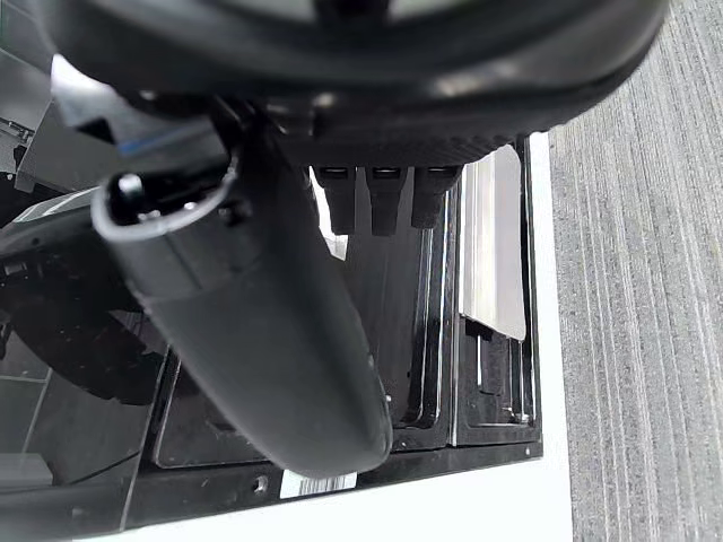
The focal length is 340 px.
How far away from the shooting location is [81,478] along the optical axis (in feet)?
0.417

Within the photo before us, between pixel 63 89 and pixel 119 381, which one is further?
pixel 119 381

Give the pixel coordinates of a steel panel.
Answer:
(493, 248)

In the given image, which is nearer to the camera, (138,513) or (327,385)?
(327,385)

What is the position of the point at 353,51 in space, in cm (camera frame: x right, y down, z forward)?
(-0.2, -2.7, 4.0)

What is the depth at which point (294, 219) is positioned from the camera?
54 mm

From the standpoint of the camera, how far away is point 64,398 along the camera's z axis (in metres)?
0.133

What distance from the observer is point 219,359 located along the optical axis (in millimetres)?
55

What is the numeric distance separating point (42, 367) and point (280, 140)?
150 mm

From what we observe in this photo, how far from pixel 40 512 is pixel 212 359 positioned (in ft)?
0.389

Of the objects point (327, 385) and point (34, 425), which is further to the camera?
point (34, 425)

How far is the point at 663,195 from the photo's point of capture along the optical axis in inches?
22.53

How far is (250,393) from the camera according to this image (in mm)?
61

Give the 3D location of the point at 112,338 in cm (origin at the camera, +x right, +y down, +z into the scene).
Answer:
(-11.6, 2.8, 15.5)

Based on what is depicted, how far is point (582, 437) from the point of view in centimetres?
51.2

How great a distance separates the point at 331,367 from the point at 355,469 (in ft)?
0.144

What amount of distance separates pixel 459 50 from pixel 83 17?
4.3 cm

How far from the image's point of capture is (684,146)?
22.68 inches
